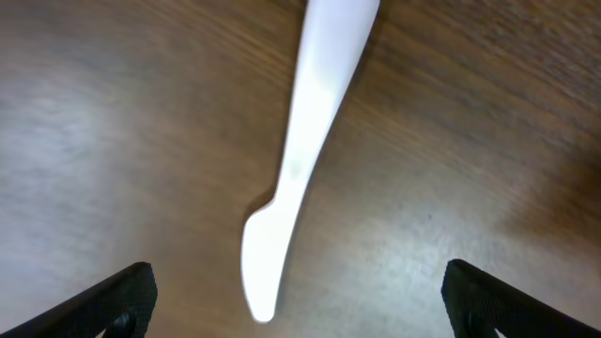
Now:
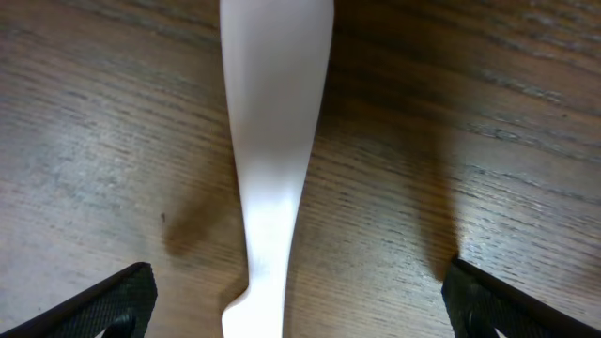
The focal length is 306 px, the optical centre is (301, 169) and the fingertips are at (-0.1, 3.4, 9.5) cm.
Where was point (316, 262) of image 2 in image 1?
[329, 183]
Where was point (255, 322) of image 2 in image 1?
[271, 231]
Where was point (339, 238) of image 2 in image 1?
[351, 166]
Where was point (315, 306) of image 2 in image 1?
[319, 222]
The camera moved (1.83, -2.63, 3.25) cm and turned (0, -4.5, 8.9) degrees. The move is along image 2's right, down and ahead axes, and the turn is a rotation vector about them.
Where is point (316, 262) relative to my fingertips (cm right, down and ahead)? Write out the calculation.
Same point in image 1: (329, 183)
Lens distortion: small
With the camera's turn undone = (329, 183) rotated by (0, 4.5, -8.9) degrees = (355, 177)
Disparity in y = 177 − 262 = -85 px
Pixels from centre = 177 − 169 = 8 px
Depth = (focal length × move down − pixels from centre × move ahead) / disparity = (306 × (-2.63) − 8 × 3.25) / (-85) = (-804.78 − 26) / (-85) = -830.78 / (-85) = 9.8 cm
Right of the camera = (x − centre x) × depth / focal length = (316 − 301) × 9.8 / 306 = 0.5 cm
Down from the camera = (y − centre y) × depth / focal length = (262 − 169) × 9.8 / 306 = 3.0 cm
Offset = (right, down, depth) − fingertips = (0.5, 3.0, 9.8) − (-0.1, 3.4, 9.5) = (0.6, -0.4, 0.3) cm
Between the fingers? yes
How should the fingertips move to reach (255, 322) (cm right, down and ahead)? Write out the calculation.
Same point in image 1: (271, 231)
Lens distortion: small
With the camera's turn undone = (271, 231) rotated by (0, 4.5, -8.9) degrees = (305, 233)
Disparity in y = 233 − 322 = -89 px
Pixels from centre = 233 − 169 = 64 px
Depth = (focal length × move down − pixels from centre × move ahead) / disparity = (306 × (-2.63) − 64 × 3.25) / (-89) = (-804.78 − 208) / (-89) = -1012.78 / (-89) = 11.4 cm
Right of the camera = (x − centre x) × depth / focal length = (255 − 301) × 11.4 / 306 = -1.7 cm
Down from the camera = (y − centre y) × depth / focal length = (322 − 169) × 11.4 / 306 = 5.7 cm
Offset = (right, down, depth) − fingertips = (-1.7, 5.7, 11.4) − (-0.1, 3.4, 9.5) = (-1.6, 2.3, 1.9) cm
Between the fingers? no
